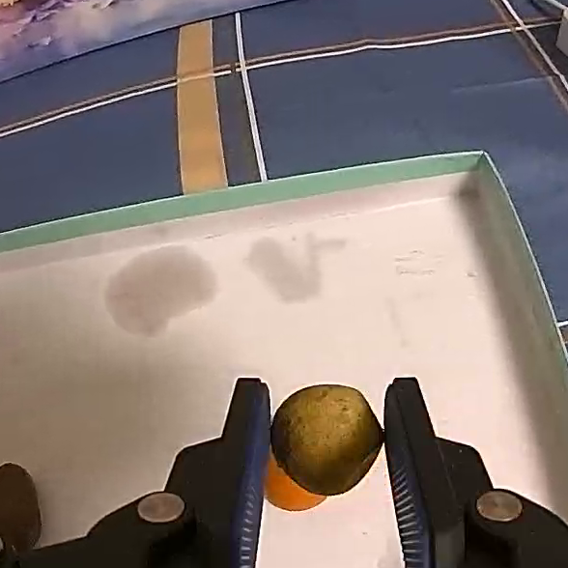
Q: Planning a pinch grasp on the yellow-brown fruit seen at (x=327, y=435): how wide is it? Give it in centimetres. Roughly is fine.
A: Approx. 2 centimetres.
